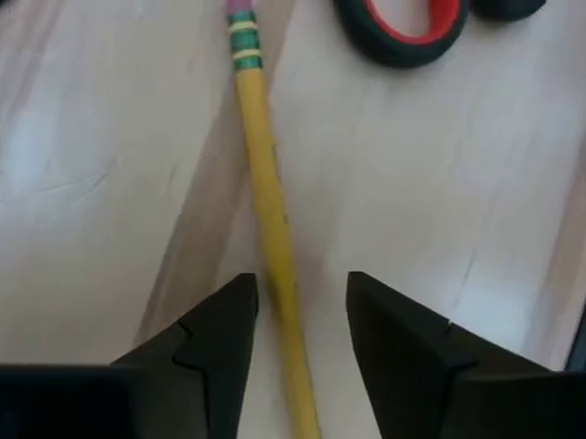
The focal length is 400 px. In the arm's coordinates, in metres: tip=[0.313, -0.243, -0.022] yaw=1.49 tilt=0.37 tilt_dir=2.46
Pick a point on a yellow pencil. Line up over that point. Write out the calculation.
Yellow pencil: at (244, 42)
Where the gripper would land: (301, 292)
Offset right in the image ~ -0.019 m
Offset up in the image ~ 0.059 m
Image right, in the arm's axes = (cos(yaw), sin(yaw)) = (cos(1.49), sin(1.49)) = (0.081, 0.997)
Image up, in the arm's axes = (-sin(yaw), cos(yaw)) = (-0.997, 0.081)
Move = offset right * image right + offset up * image up = -0.019 * (0.081, 0.997) + 0.059 * (-0.997, 0.081) = (-0.060, -0.014) m
Goal = tip + move = (0.313, -0.243) + (-0.060, -0.014) = (0.253, -0.257) m
Length of the move = sqrt((-0.060)**2 + (-0.014)**2) = 0.062 m
Lined up before moving (within 0.02 m)? 0.062 >= 0.02, so no
